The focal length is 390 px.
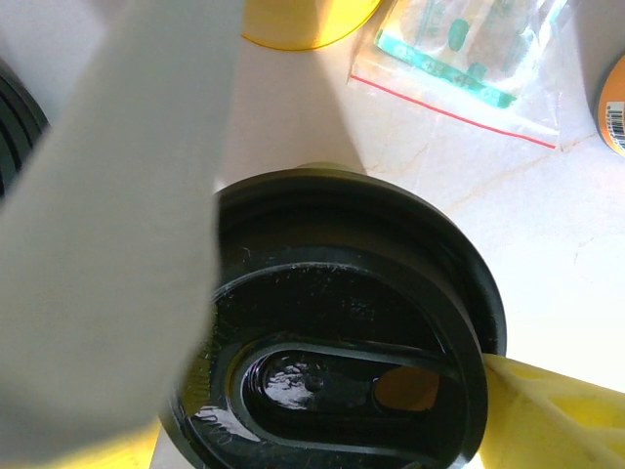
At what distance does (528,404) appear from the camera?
67 mm

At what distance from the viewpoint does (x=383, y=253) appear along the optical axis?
0.247 feet

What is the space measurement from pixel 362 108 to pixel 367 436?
0.446ft

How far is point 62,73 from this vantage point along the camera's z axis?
6.97 inches

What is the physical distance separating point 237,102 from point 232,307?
12.3 cm

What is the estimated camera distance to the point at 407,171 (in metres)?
0.185

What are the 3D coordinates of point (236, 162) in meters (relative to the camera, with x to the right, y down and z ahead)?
(-0.036, -0.035, 0.187)

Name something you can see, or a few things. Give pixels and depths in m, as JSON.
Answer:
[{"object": "plastic packet", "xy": [460, 48], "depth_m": 0.160}, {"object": "black lid", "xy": [342, 331], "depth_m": 0.085}]

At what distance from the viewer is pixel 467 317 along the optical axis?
0.262 feet

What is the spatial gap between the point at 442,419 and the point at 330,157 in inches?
4.99

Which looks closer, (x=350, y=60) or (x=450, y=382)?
(x=450, y=382)

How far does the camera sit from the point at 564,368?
0.713ft

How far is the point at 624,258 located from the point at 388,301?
0.182m

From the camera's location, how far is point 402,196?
3.34 inches

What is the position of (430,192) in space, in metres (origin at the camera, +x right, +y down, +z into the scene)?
(0.059, -0.020, 0.188)

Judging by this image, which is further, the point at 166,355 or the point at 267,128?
the point at 267,128

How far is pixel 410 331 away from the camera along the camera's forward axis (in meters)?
0.084
